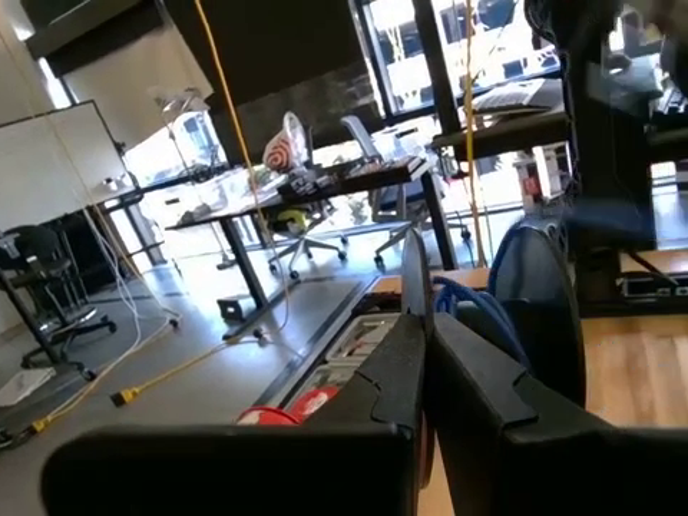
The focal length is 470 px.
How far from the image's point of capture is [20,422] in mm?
2940

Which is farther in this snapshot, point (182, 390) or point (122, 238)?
point (122, 238)

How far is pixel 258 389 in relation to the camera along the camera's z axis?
2.495m

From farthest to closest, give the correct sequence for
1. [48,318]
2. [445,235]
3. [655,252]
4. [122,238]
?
1. [122,238]
2. [48,318]
3. [445,235]
4. [655,252]

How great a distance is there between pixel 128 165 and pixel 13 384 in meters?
2.428

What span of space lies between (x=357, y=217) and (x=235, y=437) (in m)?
3.820

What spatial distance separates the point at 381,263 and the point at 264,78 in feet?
5.896

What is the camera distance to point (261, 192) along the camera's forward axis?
2.803m

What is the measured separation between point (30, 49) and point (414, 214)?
13.471 ft

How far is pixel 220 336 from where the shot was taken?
332.3cm

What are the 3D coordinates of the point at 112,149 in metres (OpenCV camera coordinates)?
(-2.337, -1.095, 4.844)

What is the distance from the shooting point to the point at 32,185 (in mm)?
3998

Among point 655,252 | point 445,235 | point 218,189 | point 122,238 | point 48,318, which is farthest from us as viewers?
point 122,238

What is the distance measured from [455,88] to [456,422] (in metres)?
1.109

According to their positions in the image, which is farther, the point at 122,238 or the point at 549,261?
the point at 122,238

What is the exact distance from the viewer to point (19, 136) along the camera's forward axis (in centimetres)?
402.0

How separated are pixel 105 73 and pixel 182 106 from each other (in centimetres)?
91.0

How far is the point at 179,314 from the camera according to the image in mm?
4002

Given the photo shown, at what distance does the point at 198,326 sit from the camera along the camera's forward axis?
363.3cm

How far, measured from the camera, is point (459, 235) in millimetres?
3362

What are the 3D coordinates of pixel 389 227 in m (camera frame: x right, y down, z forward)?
(0.368, -0.247, 3.730)

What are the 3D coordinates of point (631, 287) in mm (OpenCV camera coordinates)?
(396, 41, 609)

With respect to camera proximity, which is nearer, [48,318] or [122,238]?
[48,318]
